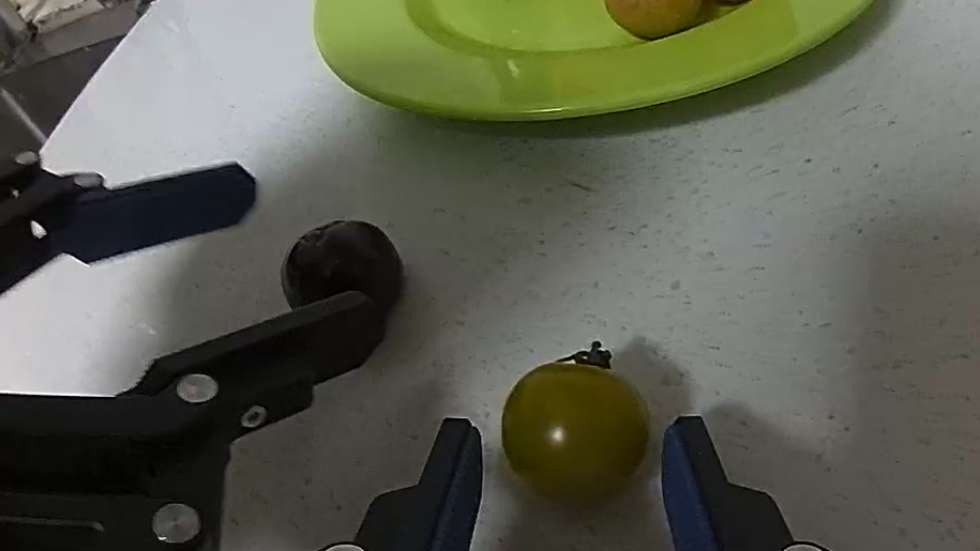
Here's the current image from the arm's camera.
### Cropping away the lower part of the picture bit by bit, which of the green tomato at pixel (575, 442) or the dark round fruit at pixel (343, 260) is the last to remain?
the dark round fruit

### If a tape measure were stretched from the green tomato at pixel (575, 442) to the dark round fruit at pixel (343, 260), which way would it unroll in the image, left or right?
left

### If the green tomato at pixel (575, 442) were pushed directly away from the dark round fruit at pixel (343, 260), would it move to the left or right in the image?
right

